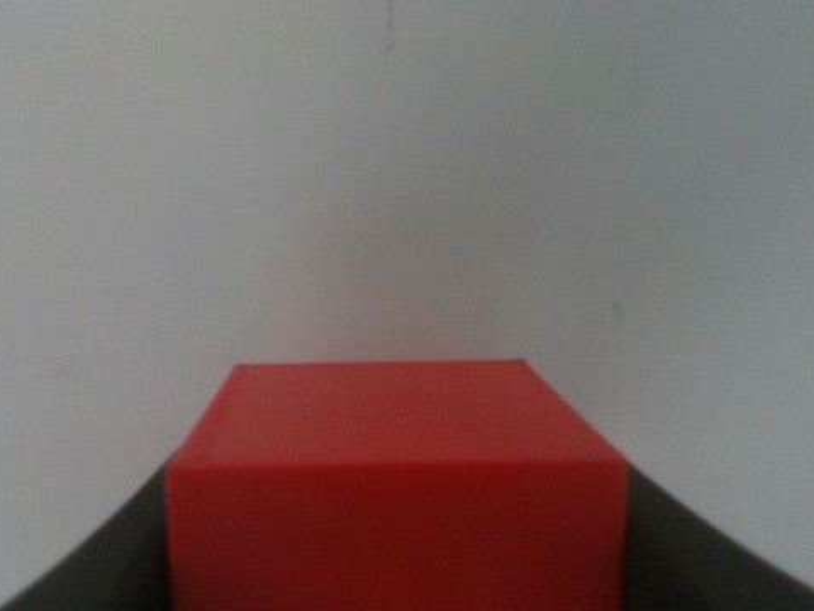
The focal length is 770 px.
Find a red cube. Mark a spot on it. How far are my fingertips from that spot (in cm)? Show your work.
Where the fingertips would meet: pixel (393, 506), depth ~ 11.9 cm
Red cube: pixel (392, 486), depth ~ 9.1 cm
Ahead = object depth - fingertip depth = 9.1 - 11.9 = -2.8 cm
Right of the fingertips ~ -0.1 cm
Down from the fingertips ~ -1.0 cm
Distance = sqrt(ahead**2 + right**2 + down**2) = sqrt((-2.8)**2 + (-0.1)**2 + (-1.0)**2) = 3.0 cm
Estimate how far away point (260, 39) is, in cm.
15.0
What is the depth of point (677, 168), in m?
0.155
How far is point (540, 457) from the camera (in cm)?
9.7
